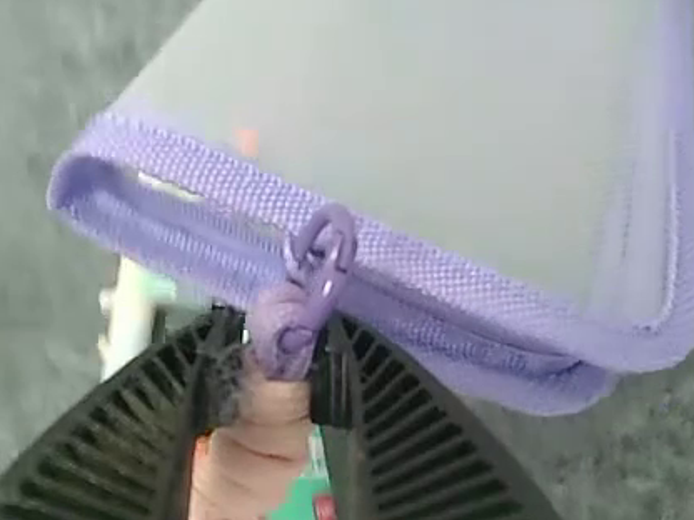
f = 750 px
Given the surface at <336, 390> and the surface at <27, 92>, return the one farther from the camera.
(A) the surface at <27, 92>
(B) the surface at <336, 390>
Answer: A
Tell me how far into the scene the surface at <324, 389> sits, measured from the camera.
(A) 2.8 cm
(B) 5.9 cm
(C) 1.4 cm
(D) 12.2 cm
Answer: D
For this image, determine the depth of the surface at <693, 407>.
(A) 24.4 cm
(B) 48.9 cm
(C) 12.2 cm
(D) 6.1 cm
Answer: A
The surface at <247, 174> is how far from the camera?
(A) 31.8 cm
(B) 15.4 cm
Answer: B
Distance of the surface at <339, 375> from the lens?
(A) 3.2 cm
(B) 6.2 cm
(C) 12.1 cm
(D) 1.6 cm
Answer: C
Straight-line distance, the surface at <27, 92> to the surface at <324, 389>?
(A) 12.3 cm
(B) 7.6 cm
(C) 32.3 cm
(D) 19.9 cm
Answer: D
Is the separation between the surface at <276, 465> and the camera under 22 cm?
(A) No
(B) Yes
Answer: B
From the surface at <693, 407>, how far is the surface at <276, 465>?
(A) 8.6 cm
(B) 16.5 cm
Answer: B
